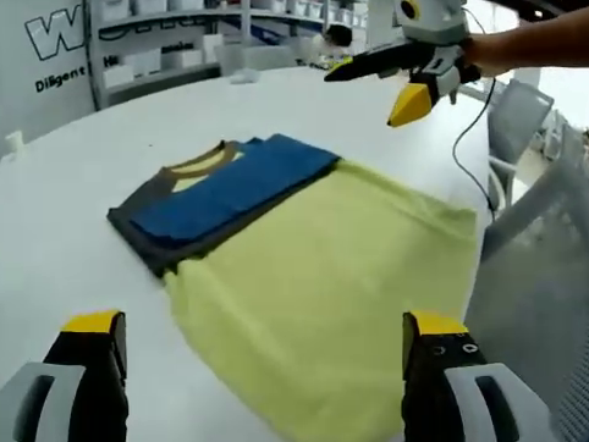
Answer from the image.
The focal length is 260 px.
What's the camera's distance to the blue sleeve located at (229, 194)? Tell me briefly. 13.1 inches.
Is pixel (359, 106) out past 60 inches from the camera? No
Which of the two, pixel (121, 341) or the yellow-green T-shirt located at (302, 274), is further from the camera? Tell me briefly. The yellow-green T-shirt located at (302, 274).
Which object lies further away from the lens, pixel (364, 153) or pixel (249, 385)? Tell me briefly. My answer is pixel (364, 153).
